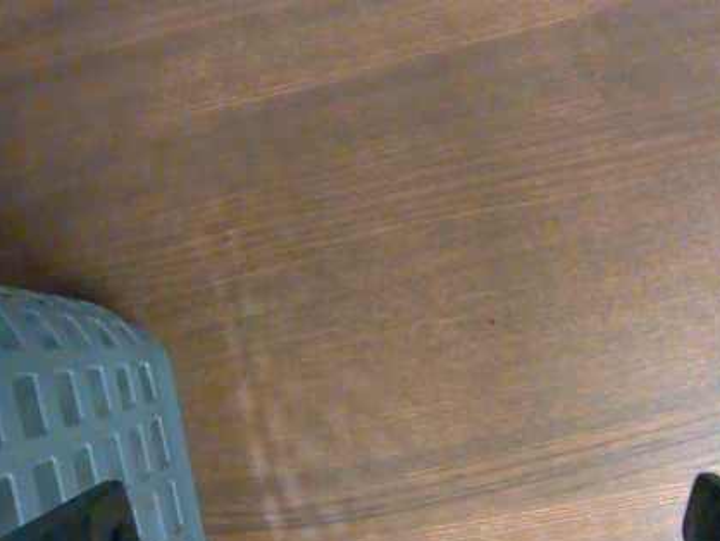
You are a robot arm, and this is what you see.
gripper advance needed to reach the grey perforated plastic basket at pixel (19, 402) ... 105 mm
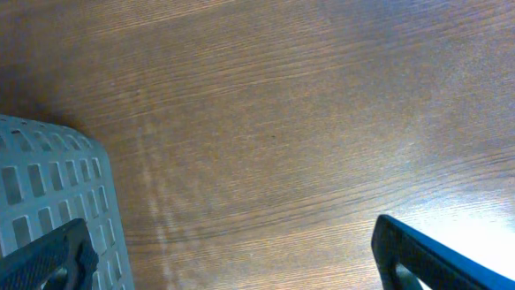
gripper advance needed to reach the grey slotted basket at pixel (31, 176) ... 106 mm
